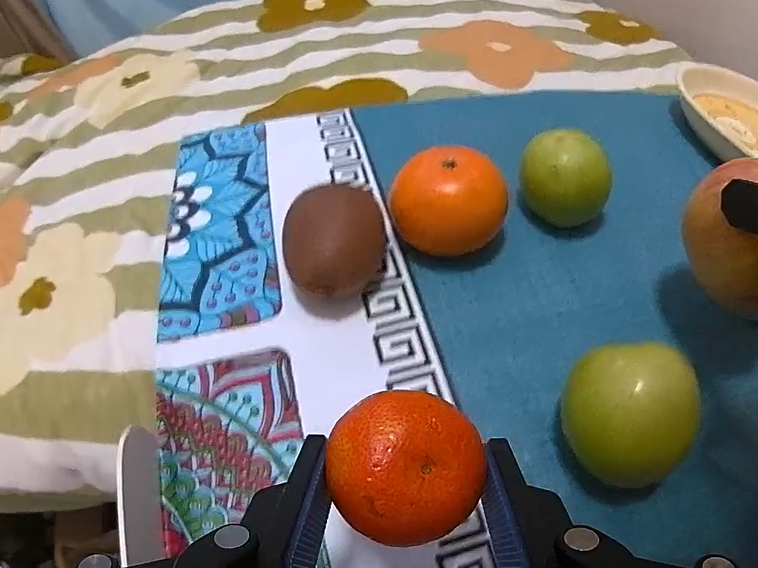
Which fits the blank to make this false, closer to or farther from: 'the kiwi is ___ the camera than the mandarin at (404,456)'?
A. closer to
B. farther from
A.
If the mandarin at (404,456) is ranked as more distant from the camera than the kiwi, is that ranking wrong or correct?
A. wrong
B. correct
A.
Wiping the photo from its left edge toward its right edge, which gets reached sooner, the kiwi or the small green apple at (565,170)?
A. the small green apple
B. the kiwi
B.
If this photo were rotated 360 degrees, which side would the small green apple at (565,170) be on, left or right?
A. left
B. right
B.
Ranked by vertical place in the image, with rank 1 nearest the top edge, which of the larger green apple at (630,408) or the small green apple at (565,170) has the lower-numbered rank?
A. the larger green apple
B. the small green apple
B.
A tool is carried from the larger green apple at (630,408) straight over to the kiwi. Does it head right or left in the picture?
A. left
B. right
A.
